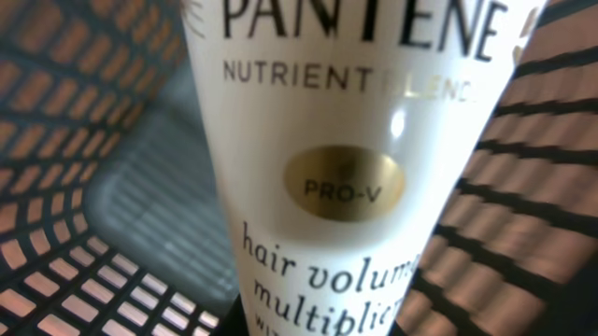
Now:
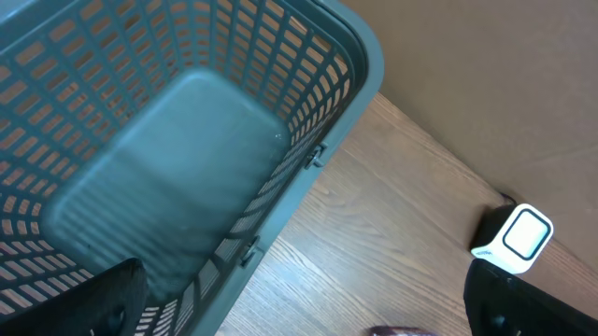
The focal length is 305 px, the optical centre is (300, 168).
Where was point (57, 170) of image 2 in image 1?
[93, 147]
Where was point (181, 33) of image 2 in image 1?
out of view
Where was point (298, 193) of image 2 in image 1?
out of view
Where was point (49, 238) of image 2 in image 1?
[101, 230]
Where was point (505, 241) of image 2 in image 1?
out of view
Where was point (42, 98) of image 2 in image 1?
[16, 67]
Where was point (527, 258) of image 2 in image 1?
out of view
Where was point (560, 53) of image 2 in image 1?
out of view
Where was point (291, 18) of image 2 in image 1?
out of view
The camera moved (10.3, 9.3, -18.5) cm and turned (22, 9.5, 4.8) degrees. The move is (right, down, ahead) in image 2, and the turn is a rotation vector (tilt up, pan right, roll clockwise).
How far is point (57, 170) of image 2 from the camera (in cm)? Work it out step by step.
Match in image 1: (93, 147)
Lens distortion: small
Corrected for the turn = (93, 147) rotated by (-22, -9.5, -4.8) degrees = (-5, 298)
Disparity in y = 298 − 170 = 128 px
Pixels from centre = 298 − 168 = 130 px
Depth = (focal length × move down − pixels from centre × move ahead) / disparity = (305 × 9.3 − 130 × (-18.5)) / 128 = (2836.5 − (-2405)) / 128 = 5241.5 / 128 = 40.9 cm
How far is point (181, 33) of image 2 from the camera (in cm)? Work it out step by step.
Match in image 1: out of view, so can't triangulate
Estimated depth ≈ 44.3 cm
